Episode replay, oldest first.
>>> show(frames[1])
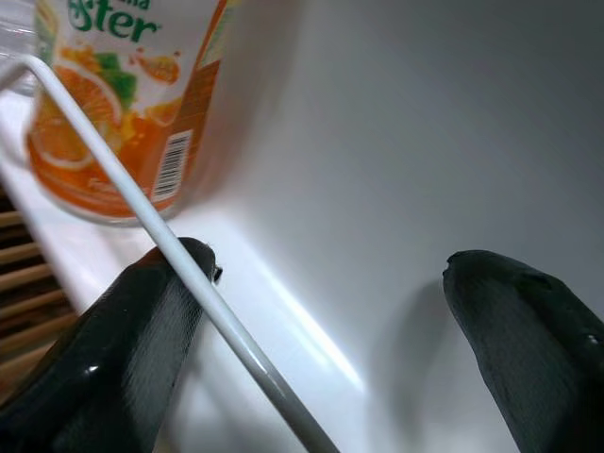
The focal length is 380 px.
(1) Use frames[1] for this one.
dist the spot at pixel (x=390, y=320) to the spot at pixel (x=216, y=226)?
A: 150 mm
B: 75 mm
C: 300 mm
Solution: B
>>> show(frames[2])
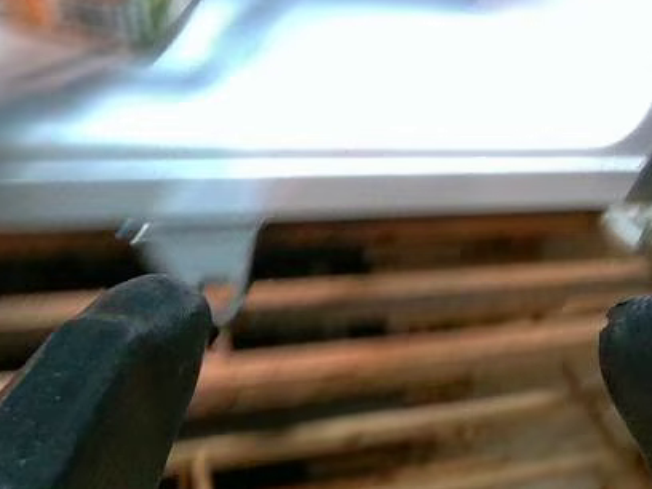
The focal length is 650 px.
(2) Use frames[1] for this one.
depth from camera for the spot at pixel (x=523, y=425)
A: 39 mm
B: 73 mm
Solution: B
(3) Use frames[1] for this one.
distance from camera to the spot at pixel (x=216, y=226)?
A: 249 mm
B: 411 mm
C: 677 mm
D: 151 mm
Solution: D
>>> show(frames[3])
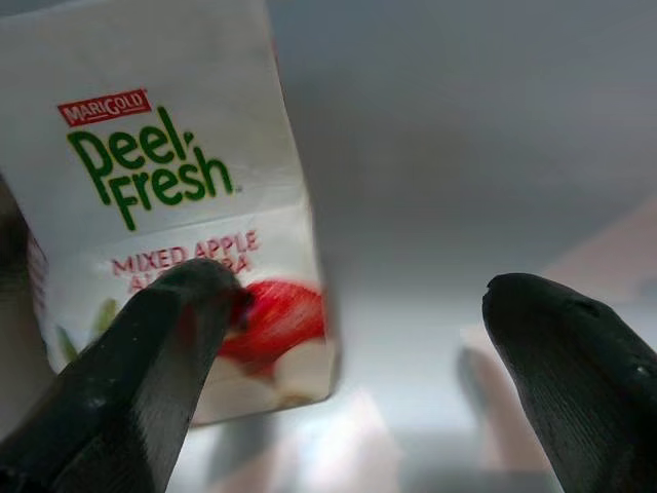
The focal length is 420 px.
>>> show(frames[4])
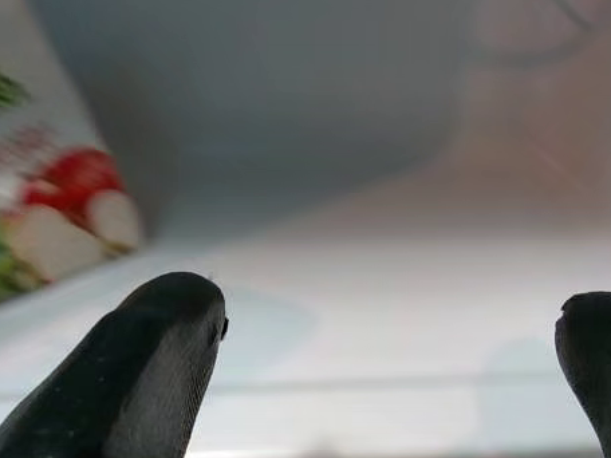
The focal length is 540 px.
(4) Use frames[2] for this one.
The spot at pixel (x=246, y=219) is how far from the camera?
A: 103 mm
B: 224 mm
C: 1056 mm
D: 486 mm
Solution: B
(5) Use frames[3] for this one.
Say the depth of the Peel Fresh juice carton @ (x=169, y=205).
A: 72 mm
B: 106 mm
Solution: B
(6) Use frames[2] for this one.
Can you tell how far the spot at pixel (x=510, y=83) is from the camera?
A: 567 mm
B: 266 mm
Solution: B
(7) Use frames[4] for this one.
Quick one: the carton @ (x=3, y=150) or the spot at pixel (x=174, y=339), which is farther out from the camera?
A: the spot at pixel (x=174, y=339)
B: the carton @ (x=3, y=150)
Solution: B
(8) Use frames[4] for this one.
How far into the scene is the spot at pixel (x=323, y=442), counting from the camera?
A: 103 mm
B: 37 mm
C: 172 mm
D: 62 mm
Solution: C
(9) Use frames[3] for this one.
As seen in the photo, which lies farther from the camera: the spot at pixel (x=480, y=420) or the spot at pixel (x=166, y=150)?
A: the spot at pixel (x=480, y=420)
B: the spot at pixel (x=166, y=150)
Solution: A
